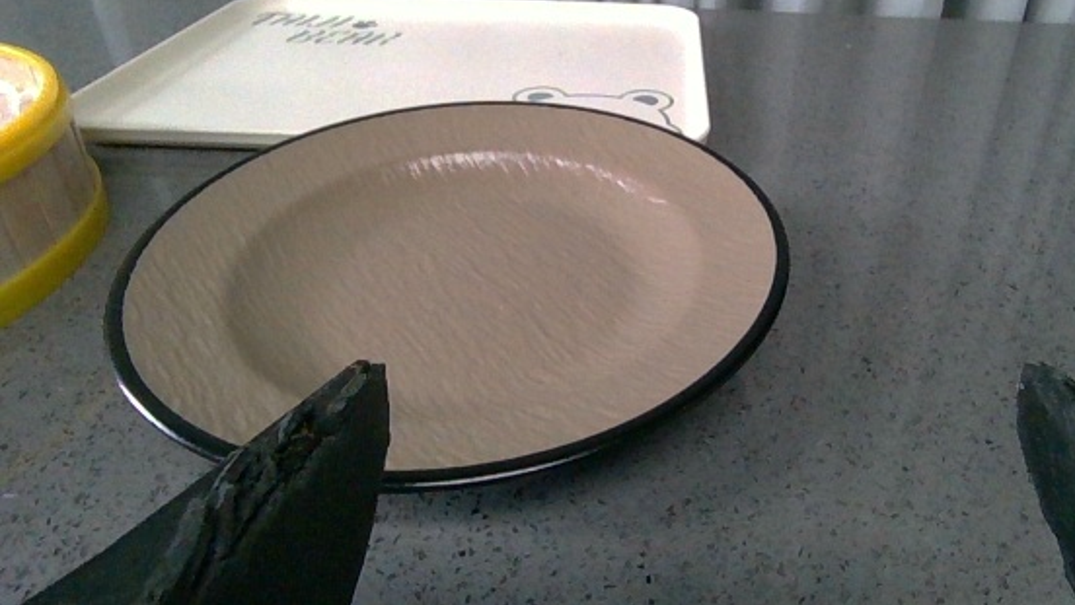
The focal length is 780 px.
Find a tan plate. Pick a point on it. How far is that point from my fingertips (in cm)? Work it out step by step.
Where the fingertips would meet: at (685, 386), depth ~ 10.0 cm
Tan plate: at (556, 275), depth ~ 30.3 cm
Forward = object depth - fingertip depth = 30.3 - 10.0 = 20.3 cm
Right of the fingertips ~ -3.4 cm
Down from the fingertips ~ 0.2 cm
Distance = sqrt(forward**2 + right**2 + down**2) = sqrt(20.3**2 + (-3.4)**2 + 0.2**2) = 20.6 cm
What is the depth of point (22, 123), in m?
0.309
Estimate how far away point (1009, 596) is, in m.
0.209
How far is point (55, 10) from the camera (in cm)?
67.6
